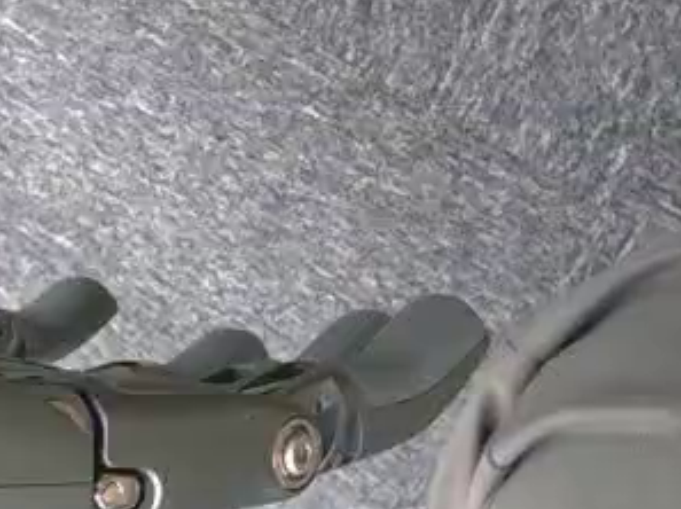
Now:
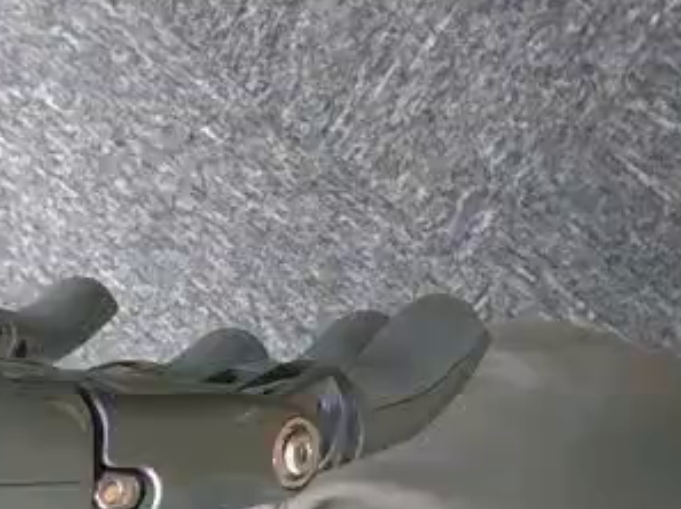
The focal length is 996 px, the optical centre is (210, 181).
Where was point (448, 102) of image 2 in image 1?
[562, 38]
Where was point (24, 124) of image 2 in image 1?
[120, 135]
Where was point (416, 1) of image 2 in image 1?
out of view
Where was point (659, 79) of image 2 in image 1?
out of view
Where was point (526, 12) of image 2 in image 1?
out of view
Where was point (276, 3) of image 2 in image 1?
out of view
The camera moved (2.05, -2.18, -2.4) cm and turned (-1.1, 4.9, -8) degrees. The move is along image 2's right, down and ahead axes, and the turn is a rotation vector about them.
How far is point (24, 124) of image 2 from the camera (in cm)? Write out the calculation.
In image 1: (120, 135)
Lens distortion: small
Corrected for the turn = (120, 135) rotated by (1.1, -4.9, 8) degrees = (42, 97)
Disparity in y = 97 - 124 = -27 px
Pixels from centre = 97 - 181 = -84 px
Depth = (focal length * move down - pixels from centre * move ahead) / disparity = (996 * (-2.18) - (-84) * (-2.4)) / (-27) = (-2171.28 - 201.6) / (-27) = -2372.88 / (-27) = 87.9 cm
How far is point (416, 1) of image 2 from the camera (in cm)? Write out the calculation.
In image 1: out of view, so can't triangulate
Estimated depth ≈ 65.7 cm
